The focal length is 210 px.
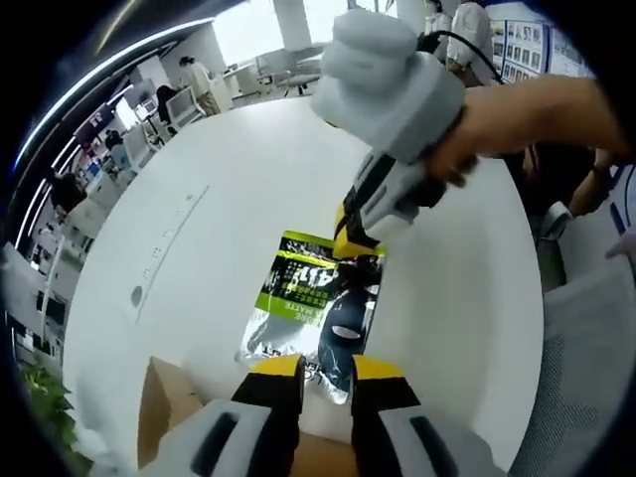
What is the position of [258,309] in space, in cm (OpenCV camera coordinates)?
(-7.4, 5.3, 21.0)

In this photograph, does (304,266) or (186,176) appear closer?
(304,266)

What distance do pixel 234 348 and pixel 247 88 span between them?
4.557m

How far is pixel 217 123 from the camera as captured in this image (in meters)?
0.536

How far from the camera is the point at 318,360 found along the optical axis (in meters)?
0.178

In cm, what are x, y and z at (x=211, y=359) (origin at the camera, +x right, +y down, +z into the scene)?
(-13.1, 11.1, 18.9)

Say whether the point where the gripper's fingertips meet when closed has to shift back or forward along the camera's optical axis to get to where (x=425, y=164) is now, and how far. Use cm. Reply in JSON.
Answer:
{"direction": "back", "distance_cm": 2.5}

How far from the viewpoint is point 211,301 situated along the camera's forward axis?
0.731ft

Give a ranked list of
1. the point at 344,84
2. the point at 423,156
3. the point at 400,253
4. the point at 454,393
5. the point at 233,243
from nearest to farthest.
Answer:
the point at 344,84 → the point at 423,156 → the point at 454,393 → the point at 400,253 → the point at 233,243

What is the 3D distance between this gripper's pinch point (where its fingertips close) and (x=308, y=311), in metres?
0.078

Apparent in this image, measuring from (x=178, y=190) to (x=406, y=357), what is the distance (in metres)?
0.514

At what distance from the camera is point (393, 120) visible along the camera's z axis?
78 millimetres

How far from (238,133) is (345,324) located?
52.7 centimetres

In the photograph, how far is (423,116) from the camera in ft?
0.241

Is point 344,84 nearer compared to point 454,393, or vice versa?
point 344,84

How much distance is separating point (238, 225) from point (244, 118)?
45.8 centimetres

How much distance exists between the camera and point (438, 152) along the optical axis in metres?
0.091

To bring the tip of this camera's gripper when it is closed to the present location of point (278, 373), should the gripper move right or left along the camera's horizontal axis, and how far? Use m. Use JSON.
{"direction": "left", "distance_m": 0.020}

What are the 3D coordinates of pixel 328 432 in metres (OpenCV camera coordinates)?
(0.000, 0.158, 0.144)

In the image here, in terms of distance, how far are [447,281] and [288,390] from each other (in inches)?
7.61

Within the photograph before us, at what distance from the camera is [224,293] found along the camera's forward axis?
0.226 meters

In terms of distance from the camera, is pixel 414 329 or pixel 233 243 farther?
pixel 233 243

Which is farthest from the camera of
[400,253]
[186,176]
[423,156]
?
[186,176]

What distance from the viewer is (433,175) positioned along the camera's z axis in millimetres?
101

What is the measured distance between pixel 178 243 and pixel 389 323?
330 mm

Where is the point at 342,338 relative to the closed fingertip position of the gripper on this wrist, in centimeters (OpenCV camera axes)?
(1.6, 2.2, 6.0)

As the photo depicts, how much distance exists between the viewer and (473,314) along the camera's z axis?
0.175 m
